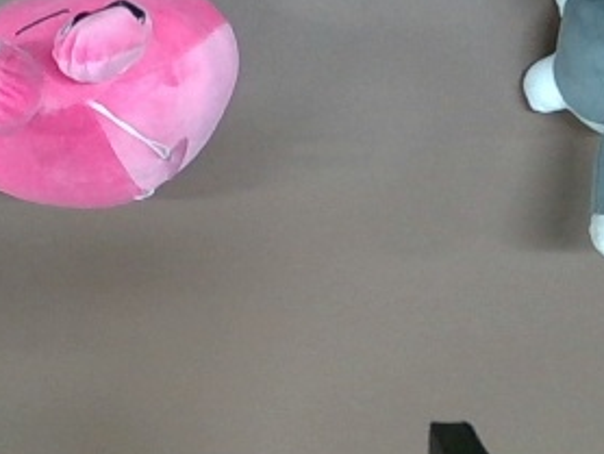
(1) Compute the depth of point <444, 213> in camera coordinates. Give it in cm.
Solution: 64.3
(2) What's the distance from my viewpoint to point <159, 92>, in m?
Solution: 0.473
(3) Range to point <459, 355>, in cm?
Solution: 67.5
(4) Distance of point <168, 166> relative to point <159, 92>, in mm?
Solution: 53
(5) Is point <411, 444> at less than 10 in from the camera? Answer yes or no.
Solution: No
